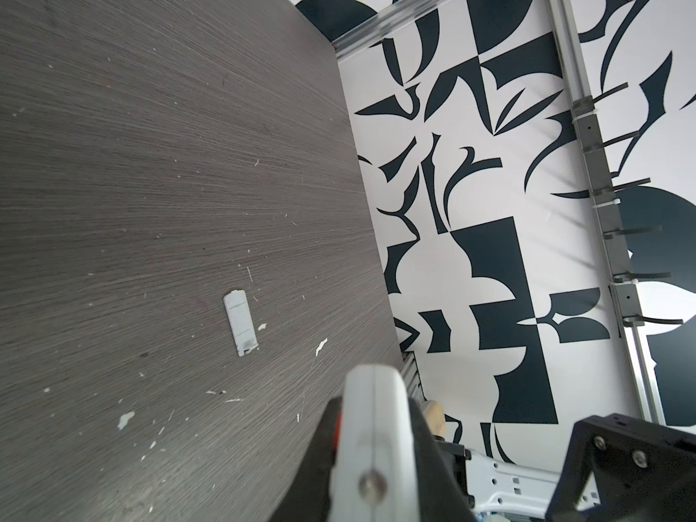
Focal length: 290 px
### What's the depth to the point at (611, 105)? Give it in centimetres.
49.0

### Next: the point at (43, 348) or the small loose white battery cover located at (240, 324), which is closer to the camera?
point at (43, 348)

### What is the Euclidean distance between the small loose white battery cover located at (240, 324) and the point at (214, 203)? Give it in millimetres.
121

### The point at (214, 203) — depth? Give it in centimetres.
31.4

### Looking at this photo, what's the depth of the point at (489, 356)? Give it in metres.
0.649

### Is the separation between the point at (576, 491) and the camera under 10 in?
yes

